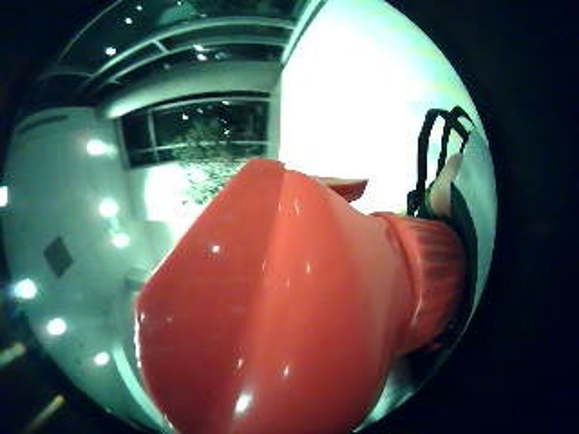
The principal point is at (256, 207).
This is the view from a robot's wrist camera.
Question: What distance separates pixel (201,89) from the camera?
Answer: Around 71.6 inches.

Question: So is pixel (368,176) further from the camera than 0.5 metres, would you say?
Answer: No.

